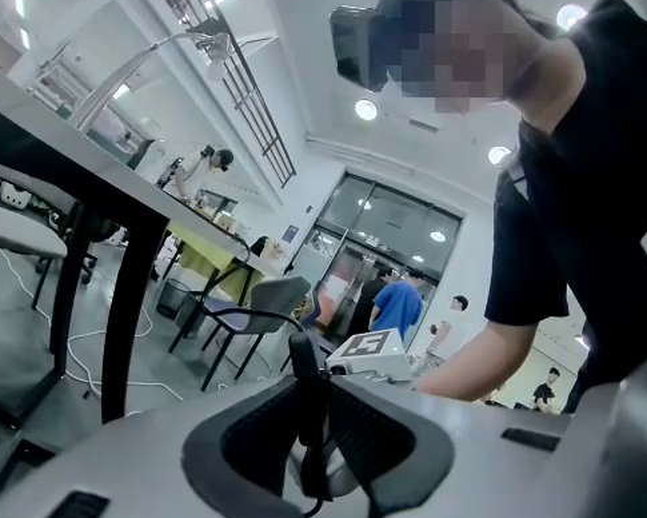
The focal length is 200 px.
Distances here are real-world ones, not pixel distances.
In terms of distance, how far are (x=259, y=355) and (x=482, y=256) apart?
5062mm

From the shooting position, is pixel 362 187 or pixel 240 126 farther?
pixel 362 187

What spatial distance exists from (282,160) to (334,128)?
189.5 cm

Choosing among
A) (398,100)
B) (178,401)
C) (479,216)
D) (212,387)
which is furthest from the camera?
(479,216)

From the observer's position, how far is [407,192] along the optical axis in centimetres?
519.3

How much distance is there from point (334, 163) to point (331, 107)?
61.43 inches

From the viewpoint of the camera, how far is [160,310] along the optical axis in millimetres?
1345

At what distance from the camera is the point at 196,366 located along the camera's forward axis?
1.00 meters

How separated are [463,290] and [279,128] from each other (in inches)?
221.45

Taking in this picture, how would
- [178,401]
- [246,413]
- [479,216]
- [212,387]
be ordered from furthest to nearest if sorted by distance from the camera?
[479,216] > [212,387] > [178,401] > [246,413]

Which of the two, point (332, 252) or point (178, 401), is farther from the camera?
point (332, 252)

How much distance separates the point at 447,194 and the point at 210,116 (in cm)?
539.0

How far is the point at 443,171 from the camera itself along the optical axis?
15.296 ft

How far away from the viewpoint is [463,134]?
145.45 inches

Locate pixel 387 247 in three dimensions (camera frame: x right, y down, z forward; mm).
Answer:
(1576, -292, 4884)

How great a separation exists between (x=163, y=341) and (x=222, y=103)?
11.216 ft

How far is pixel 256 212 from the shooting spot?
5.39m

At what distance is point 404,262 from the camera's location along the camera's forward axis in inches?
184.83

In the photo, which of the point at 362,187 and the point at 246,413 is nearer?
the point at 246,413

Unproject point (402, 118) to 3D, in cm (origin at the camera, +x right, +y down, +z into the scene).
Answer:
(181.9, -324.7, 405.3)

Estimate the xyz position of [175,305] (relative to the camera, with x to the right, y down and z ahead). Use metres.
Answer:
(-1.233, 0.366, 1.404)

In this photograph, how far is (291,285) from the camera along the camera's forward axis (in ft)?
3.27

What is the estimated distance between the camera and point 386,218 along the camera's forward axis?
5.15 meters
